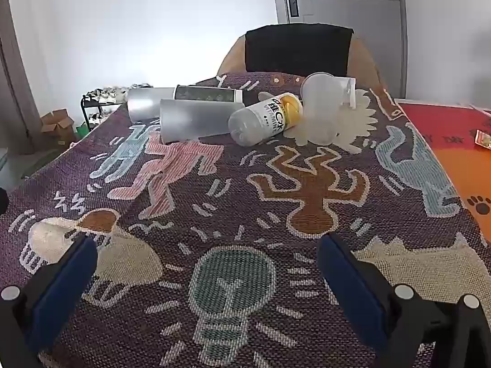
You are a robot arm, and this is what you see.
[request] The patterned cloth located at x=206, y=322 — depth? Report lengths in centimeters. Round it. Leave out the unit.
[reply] 20
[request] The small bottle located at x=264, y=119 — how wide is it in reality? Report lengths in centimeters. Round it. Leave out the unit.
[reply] 6
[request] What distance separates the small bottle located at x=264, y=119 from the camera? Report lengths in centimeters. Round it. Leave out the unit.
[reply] 43
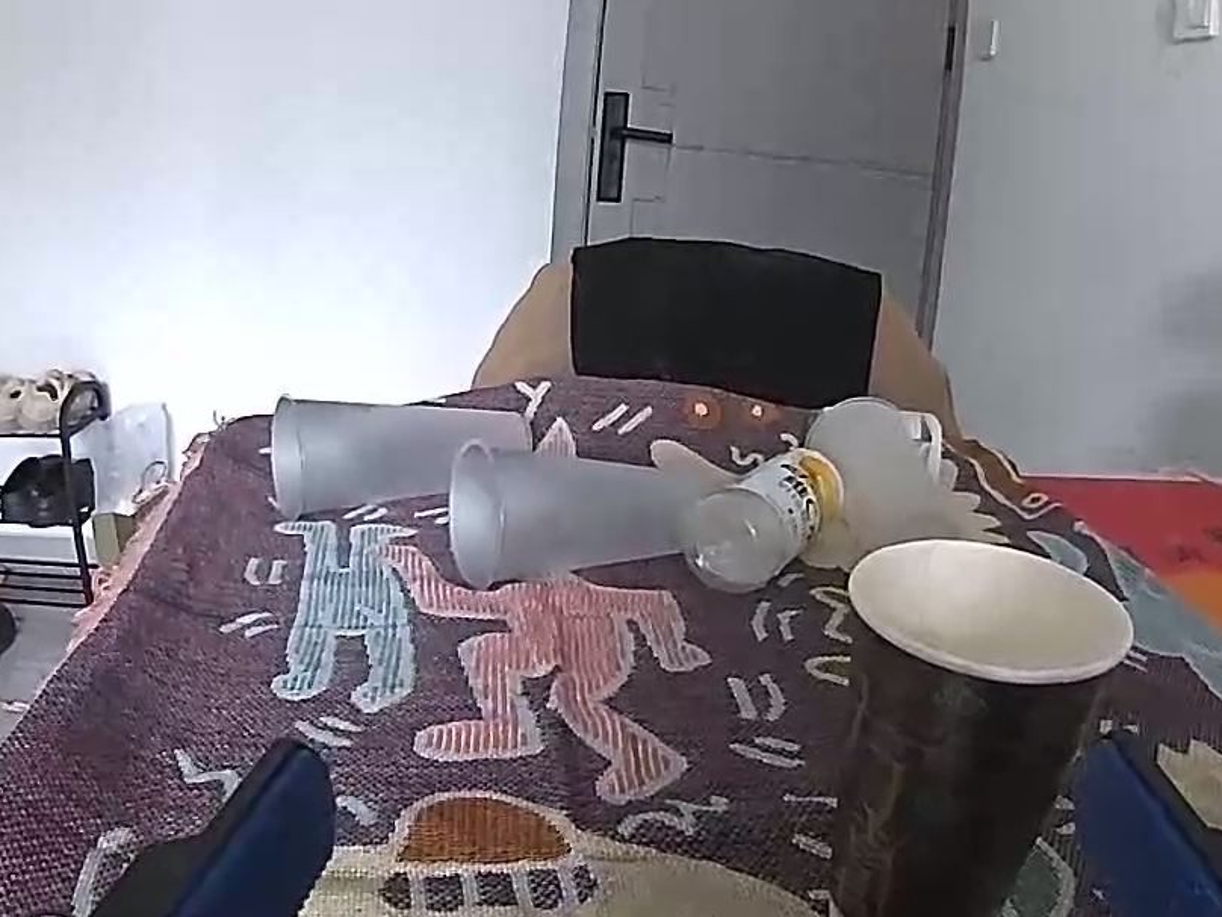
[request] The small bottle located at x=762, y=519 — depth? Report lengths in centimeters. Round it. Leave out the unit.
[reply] 55
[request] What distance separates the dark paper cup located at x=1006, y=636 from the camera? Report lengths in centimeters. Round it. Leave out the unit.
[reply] 28
